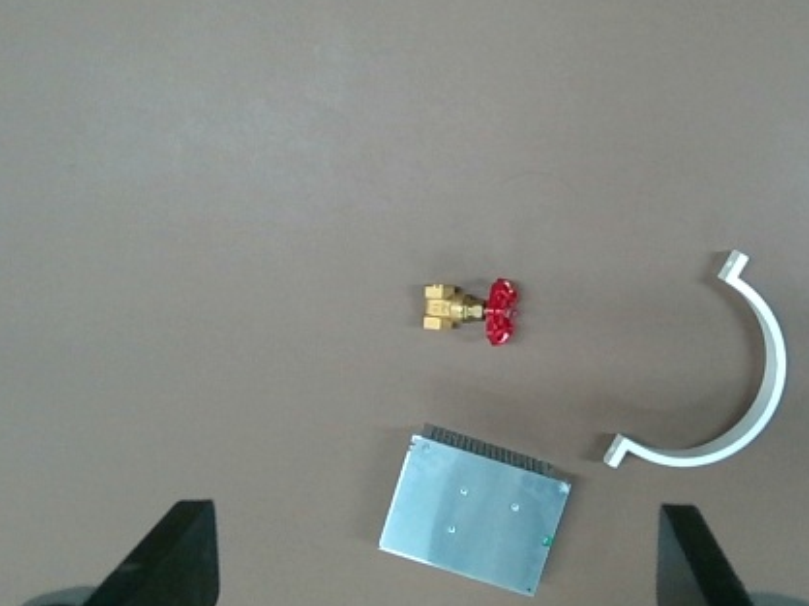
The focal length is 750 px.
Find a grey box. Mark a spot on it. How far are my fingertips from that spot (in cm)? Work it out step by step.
Where the fingertips would meet: pixel (437, 545), depth ~ 16.4 cm
Grey box: pixel (475, 510), depth ~ 58.7 cm
Ahead = object depth - fingertip depth = 58.7 - 16.4 = 42.3 cm
Right of the fingertips ~ 0.3 cm
Down from the fingertips ~ 13.2 cm
Distance = sqrt(ahead**2 + right**2 + down**2) = sqrt(42.3**2 + 0.3**2 + 13.2**2) = 44.3 cm
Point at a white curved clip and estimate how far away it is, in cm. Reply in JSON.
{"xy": [746, 428], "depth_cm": 59.5}
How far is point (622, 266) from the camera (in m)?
0.61
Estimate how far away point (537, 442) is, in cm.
62.1
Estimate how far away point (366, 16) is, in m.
0.60
